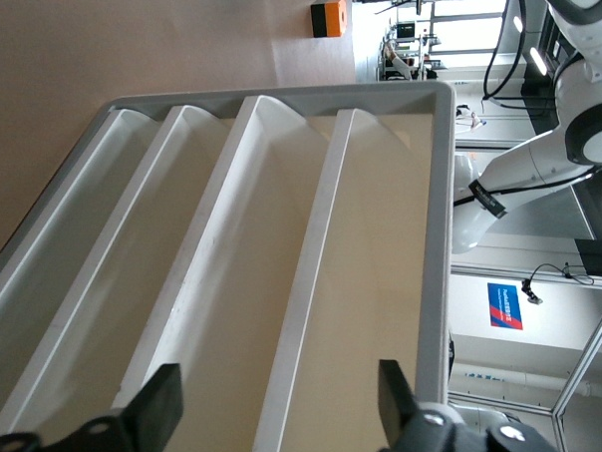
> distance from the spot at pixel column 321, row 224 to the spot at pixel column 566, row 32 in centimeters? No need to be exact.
Just about 53 cm.
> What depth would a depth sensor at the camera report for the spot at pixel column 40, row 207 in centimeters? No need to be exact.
Its depth is about 28 cm.
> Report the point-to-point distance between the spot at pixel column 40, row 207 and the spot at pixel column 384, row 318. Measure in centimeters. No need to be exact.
Looks like 26 cm.
